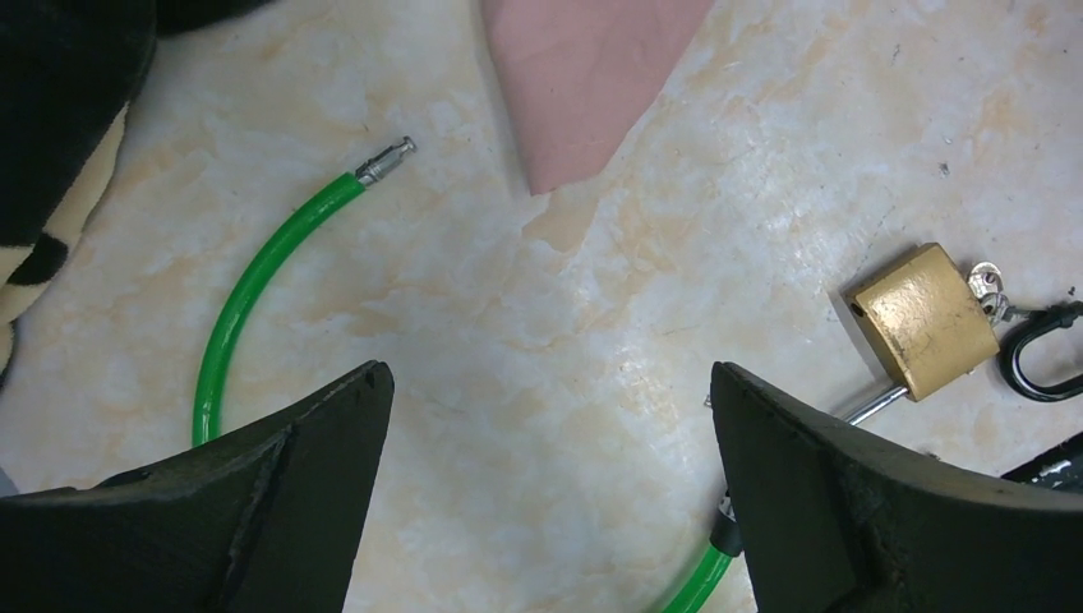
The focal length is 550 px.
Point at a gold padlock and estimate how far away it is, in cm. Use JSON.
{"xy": [922, 319], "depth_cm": 27.2}
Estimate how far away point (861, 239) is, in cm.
28.6
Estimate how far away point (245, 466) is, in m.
0.080
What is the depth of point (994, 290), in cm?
28.0
